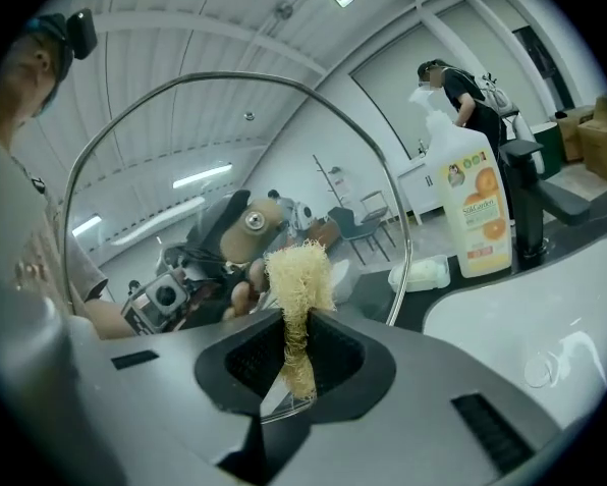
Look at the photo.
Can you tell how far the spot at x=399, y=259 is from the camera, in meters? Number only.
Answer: 1.59
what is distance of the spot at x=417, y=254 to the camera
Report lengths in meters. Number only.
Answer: 1.45
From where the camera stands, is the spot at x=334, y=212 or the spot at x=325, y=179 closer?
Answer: spot at x=334, y=212
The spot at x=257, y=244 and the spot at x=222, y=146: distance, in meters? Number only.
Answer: 3.25
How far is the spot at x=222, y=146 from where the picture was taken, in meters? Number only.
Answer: 2.37
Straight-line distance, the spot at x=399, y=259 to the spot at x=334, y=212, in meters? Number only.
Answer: 0.99
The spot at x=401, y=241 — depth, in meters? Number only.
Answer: 1.85
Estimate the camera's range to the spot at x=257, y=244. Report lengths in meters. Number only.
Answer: 0.12
